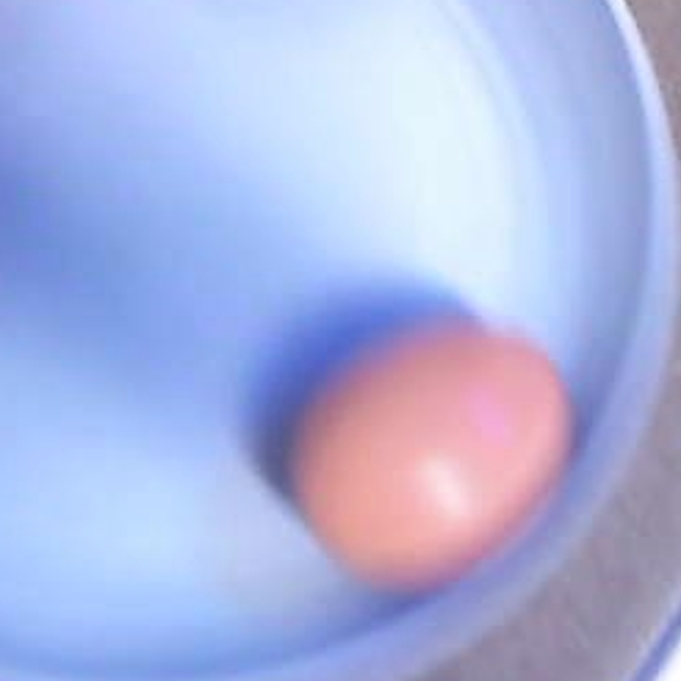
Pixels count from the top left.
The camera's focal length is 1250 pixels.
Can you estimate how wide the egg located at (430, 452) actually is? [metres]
~0.056 m.
